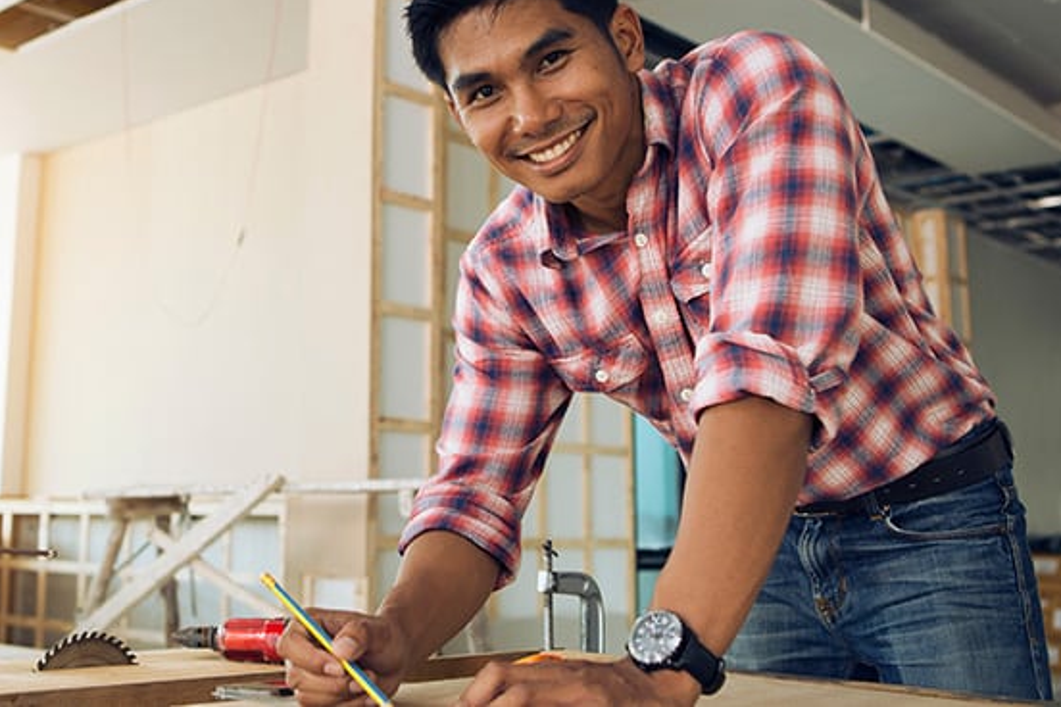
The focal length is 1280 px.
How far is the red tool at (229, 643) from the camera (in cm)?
123.8
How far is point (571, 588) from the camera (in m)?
1.38
